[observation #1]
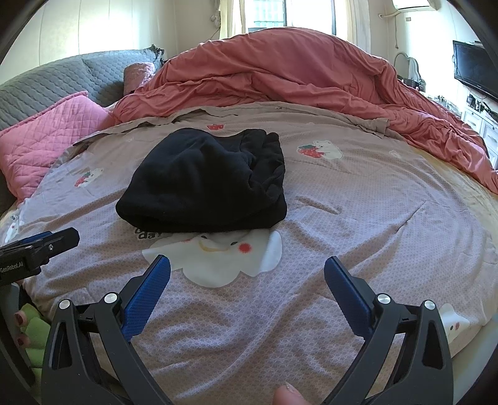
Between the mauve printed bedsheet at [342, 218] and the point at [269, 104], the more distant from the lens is the point at [269, 104].
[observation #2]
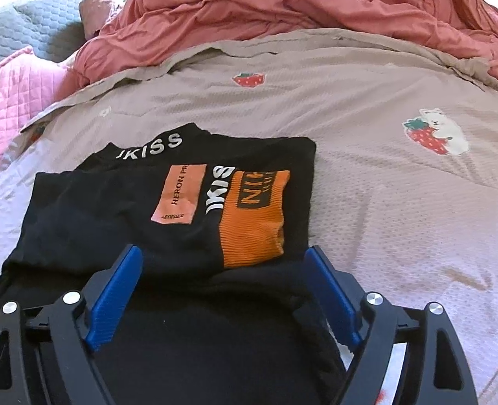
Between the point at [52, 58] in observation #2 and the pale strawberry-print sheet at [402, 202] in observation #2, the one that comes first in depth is the pale strawberry-print sheet at [402, 202] in observation #2.
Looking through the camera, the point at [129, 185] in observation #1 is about 8.3 inches away.
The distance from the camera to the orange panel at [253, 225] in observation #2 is 7.1 inches.
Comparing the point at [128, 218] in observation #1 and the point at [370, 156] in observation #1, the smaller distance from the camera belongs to the point at [128, 218] in observation #1.
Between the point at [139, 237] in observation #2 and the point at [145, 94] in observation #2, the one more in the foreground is the point at [139, 237] in observation #2.
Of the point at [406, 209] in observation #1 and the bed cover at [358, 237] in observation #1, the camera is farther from the point at [406, 209] in observation #1.
